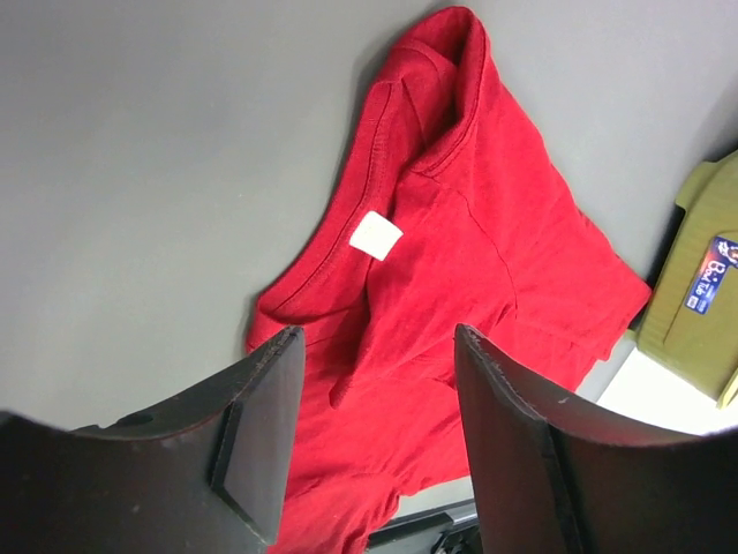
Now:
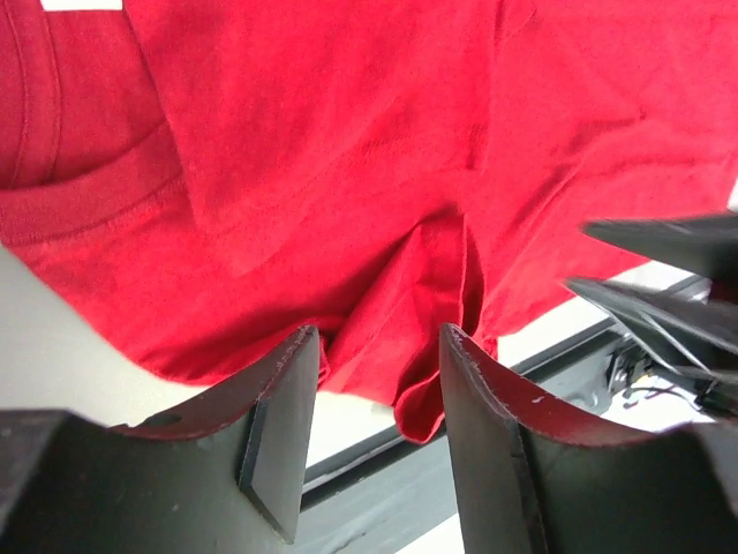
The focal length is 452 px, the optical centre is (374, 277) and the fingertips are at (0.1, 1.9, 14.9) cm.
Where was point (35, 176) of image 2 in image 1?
[284, 314]
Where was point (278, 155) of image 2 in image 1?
[395, 352]
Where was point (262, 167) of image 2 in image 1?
[387, 356]
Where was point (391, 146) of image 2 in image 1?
[428, 359]
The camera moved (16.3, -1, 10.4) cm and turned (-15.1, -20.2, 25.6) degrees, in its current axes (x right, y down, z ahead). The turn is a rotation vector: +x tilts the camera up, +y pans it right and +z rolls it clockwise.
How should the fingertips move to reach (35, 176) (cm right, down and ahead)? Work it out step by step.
Same point in image 1: (284, 314)
Lens distortion: small
Without the rotation = (284, 314) rotated by (15.1, 20.2, -25.6) degrees = (439, 197)
Shift in x = 439 − 35 = 404 px
Pixels from centre = 439 − 374 = 65 px
Depth = (focal length × move right − pixels from centre × move ahead) / shift = (452 × 16.3 − 65 × 10.4) / 404 = (7367.6 − 676) / 404 = 6691.6 / 404 = 16.6 cm
Right of the camera ≈ -12.7 cm
Down from the camera ≈ -3.8 cm
From the fingertips = (right, down, depth) − fingertips = (-12.7, -3.8, 16.6) − (0.1, 1.9, 14.9) = (-12.8, -5.7, 1.7) cm
Is that point where the fingertips would close? no
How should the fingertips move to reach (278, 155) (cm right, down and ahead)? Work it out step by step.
Same point in image 1: (395, 352)
Lens distortion: small
Without the rotation = (395, 352) rotated by (15.1, 20.2, -25.6) degrees = (566, 180)
Shift in x = 566 − 278 = 288 px
Pixels from centre = 566 − 374 = 192 px
Depth = (focal length × move right − pixels from centre × move ahead) / shift = (452 × 16.3 − 192 × 10.4) / 288 = (7367.6 − 1996.8) / 288 = 5370.8 / 288 = 18.6 cm
Right of the camera = (x − centre x) × depth / focal length = (278 − 374) × 18.6 / 452 = -4.0 cm
Down from the camera = (y − centre y) × depth / focal length = (155 − 277) × 18.6 / 452 = -5.0 cm
From the fingertips = (right, down, depth) − fingertips = (-4.0, -5.0, 18.6) − (0.1, 1.9, 14.9) = (-4.1, -6.9, 3.7) cm
Is that point where the fingertips would close? no
